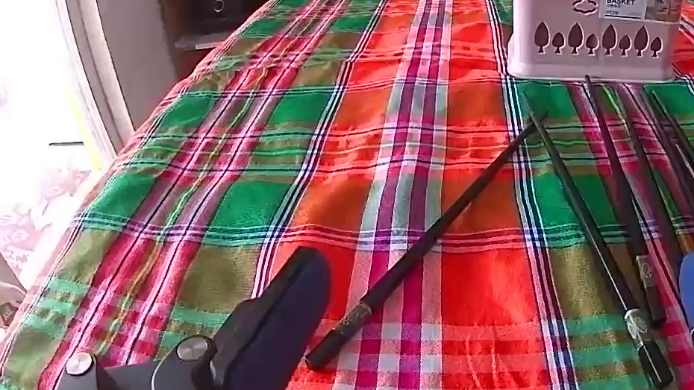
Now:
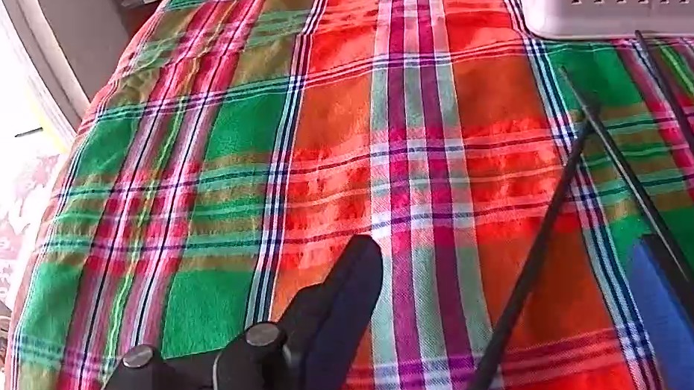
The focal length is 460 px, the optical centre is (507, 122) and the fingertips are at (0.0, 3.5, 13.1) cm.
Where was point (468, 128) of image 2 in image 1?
[451, 121]
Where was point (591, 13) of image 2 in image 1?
[552, 61]
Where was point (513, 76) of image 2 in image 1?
[488, 96]
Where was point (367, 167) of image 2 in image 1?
[380, 134]
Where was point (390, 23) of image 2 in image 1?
[410, 60]
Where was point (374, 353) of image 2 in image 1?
[362, 225]
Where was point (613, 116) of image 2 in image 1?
[553, 123]
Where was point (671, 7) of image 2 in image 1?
[614, 59]
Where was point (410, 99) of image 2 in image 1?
[416, 101]
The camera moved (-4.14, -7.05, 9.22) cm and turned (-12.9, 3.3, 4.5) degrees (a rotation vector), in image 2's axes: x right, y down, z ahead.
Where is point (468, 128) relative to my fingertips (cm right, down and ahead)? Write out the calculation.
Same point in image 1: (451, 121)
Lens distortion: small
With the camera's turn undone = (451, 121) rotated by (12.9, -3.3, -4.5) degrees = (418, 21)
Shift in y = 21 − 128 = -107 px
Pixels from centre = 21 − 122 = -101 px
Depth = (focal length × move down − pixels from centre × move ahead) ÷ shift = (460 × (-7.05) − (-101) × 9.22) ÷ (-107) = (-3243 − (-931.22)) ÷ (-107) = -2311.78 ÷ (-107) = 21.6 cm
Right of the camera = (x − centre x) × depth ÷ focal length = (468 − 507) × 21.6 ÷ 460 = -1.8 cm
Down from the camera = (y − centre y) × depth ÷ focal length = (128 − 122) × 21.6 ÷ 460 = 0.3 cm
From the fingertips = (right, down, depth) − fingertips = (-1.8, 0.3, 21.6) − (0.0, 3.5, 13.1) = (-1.8, -3.2, 8.5) cm
Would closing now pinch that exact spot? no
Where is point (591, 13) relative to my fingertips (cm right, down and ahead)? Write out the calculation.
Same point in image 1: (552, 61)
Lens distortion: small
With the camera's turn undone = (552, 61) rotated by (12.9, -3.3, -4.5) degrees = (518, -52)
Shift in x = 518 − 591 = -73 px
Pixels from centre = 518 − 507 = 11 px
Depth = (focal length × move right − pixels from centre × move ahead) ÷ shift = (460 × (-4.14) − 11 × 9.22) ÷ (-73) = (-1904.4 − 101.42) ÷ (-73) = -2005.82 ÷ (-73) = 27.5 cm
Right of the camera ≈ 5.2 cm
Down from the camera ≈ -6.7 cm
From the fingertips = (right, down, depth) − fingertips = (5.2, -6.7, 27.5) − (0.0, 3.5, 13.1) = (5.2, -10.2, 14.4) cm
Would closing now pinch that exact spot? no
